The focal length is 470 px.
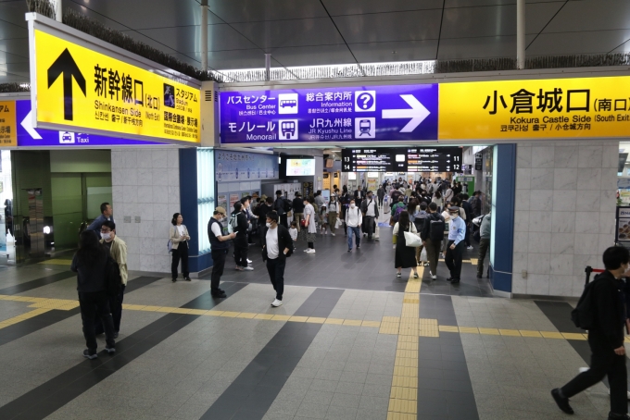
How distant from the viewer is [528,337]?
6.06 metres

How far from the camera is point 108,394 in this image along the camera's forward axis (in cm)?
452

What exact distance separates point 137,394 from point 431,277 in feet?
20.7

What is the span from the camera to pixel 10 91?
384 inches

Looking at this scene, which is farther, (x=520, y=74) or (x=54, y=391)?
(x=520, y=74)

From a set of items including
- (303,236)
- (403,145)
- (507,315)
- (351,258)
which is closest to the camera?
(507,315)

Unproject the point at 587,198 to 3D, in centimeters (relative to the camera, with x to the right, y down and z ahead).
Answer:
(434, -18, 754)

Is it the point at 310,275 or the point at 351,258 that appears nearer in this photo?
the point at 310,275

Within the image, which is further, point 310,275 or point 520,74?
point 310,275

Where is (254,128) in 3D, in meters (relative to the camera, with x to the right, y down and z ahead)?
(-1.13, -1.53, 8.85)

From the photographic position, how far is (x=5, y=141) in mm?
9625

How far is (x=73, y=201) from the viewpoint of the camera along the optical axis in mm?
12898

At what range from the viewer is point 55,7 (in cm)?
511

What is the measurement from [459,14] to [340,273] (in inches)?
208

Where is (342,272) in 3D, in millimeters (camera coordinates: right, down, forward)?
(570, 1304, 9891)

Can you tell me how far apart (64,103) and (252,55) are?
19.3 ft

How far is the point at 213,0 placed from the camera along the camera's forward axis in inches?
279

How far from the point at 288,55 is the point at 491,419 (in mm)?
8476

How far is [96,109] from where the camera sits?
18.5 ft

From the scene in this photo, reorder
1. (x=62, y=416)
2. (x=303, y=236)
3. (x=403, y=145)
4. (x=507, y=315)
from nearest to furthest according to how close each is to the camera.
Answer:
(x=62, y=416)
(x=507, y=315)
(x=403, y=145)
(x=303, y=236)

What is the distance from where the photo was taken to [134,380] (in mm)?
4812

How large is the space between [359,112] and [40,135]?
20.9 feet

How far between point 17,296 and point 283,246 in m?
4.68
